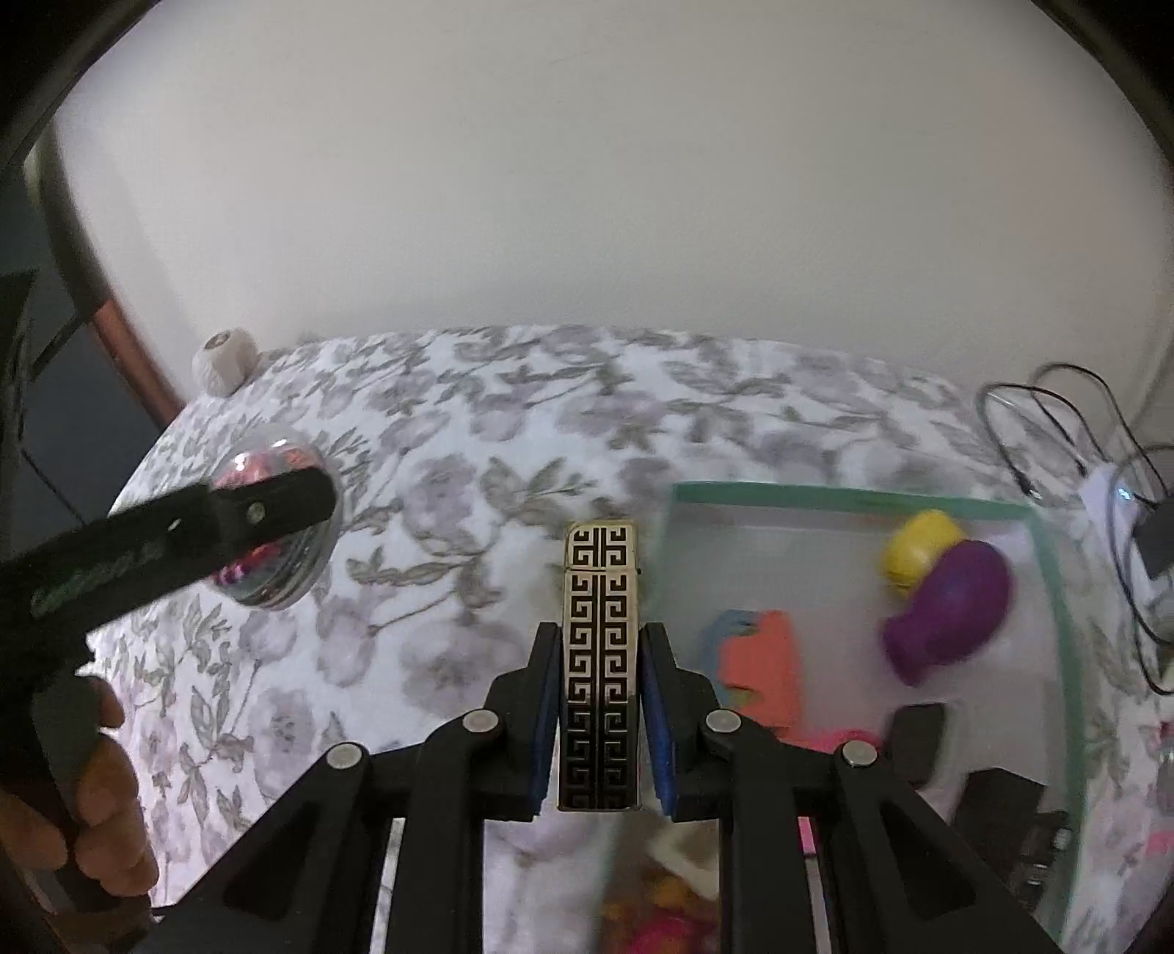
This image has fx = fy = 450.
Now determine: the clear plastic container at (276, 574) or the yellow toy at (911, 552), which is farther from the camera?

The yellow toy.

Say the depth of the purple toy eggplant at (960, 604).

13.6 cm.

